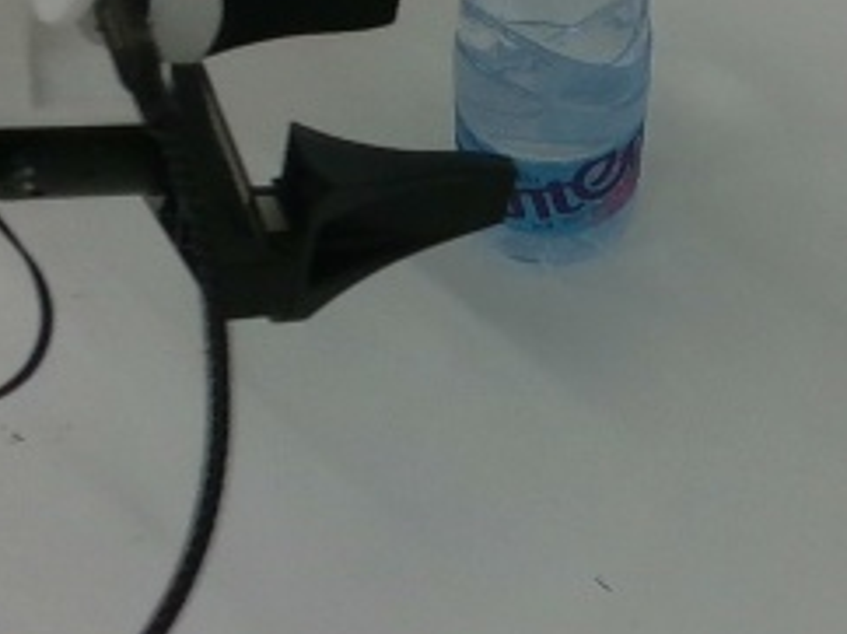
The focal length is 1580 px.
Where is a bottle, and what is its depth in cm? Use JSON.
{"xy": [558, 36], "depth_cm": 48.5}
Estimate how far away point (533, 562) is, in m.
0.509
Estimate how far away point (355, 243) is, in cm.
42.7
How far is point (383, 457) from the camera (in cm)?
52.8
